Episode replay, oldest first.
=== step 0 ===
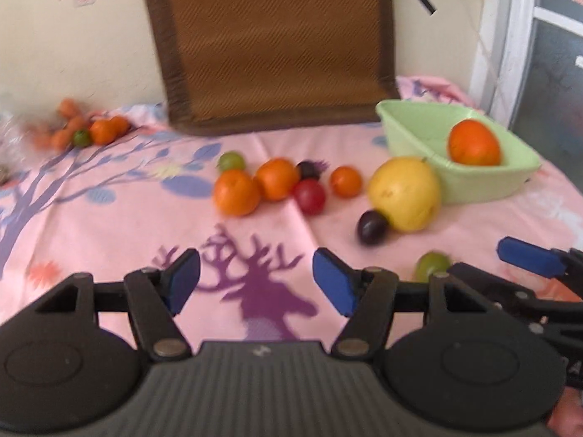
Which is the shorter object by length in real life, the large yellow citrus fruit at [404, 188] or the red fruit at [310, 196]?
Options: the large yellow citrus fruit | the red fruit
the red fruit
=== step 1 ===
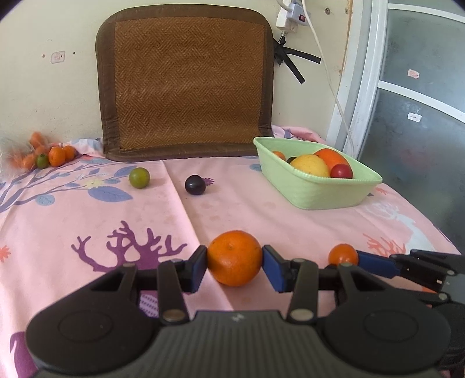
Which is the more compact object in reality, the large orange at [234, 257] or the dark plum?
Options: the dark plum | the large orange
the dark plum
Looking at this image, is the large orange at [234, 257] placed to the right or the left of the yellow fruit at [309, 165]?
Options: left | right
left
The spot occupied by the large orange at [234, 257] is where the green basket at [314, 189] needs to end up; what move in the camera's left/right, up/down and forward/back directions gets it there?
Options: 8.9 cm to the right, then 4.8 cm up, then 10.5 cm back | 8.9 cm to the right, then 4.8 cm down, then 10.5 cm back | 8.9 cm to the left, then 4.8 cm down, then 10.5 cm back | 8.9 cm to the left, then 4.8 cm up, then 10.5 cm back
8.9 cm to the left, then 4.8 cm down, then 10.5 cm back
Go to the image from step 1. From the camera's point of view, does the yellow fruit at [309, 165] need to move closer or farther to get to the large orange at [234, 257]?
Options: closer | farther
closer
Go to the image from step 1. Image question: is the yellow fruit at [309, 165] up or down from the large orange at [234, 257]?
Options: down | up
up
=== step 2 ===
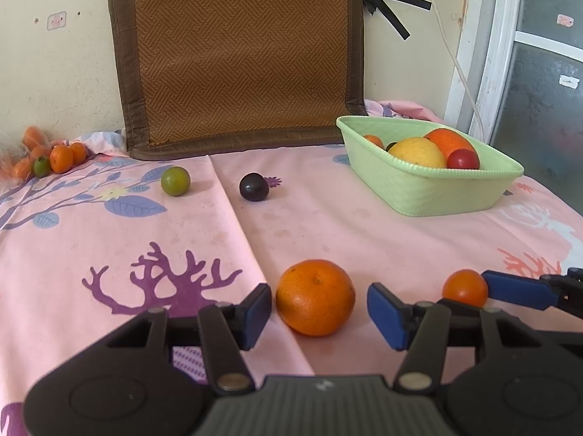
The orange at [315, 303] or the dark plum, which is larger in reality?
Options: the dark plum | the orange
the orange
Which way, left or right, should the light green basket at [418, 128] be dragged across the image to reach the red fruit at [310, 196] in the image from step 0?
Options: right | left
left
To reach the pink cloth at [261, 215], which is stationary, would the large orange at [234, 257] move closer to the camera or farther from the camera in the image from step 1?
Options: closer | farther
farther
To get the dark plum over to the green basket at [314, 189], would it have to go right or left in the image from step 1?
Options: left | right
right
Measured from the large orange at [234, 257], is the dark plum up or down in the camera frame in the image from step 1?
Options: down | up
up
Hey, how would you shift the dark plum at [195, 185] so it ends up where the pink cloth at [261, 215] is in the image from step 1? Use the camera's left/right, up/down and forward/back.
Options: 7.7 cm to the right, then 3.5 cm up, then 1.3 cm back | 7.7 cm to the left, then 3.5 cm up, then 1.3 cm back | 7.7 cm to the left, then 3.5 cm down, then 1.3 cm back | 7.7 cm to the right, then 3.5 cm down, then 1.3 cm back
7.7 cm to the right, then 3.5 cm down, then 1.3 cm back
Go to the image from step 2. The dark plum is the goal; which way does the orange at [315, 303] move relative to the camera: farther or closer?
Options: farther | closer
farther
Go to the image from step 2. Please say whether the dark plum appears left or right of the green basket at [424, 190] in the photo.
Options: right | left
left
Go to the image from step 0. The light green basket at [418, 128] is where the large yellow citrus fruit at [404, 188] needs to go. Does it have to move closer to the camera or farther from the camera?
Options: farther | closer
farther
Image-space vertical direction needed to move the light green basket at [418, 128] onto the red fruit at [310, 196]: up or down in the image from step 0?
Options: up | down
down
